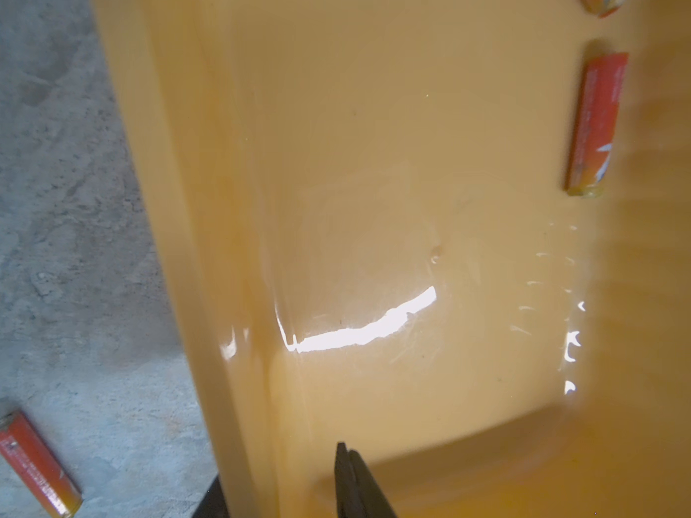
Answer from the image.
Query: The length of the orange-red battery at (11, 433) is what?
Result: 45 mm.
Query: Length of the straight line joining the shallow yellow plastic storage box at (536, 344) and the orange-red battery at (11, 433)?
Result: 206 mm.
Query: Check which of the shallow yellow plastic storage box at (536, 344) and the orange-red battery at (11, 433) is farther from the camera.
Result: The shallow yellow plastic storage box.
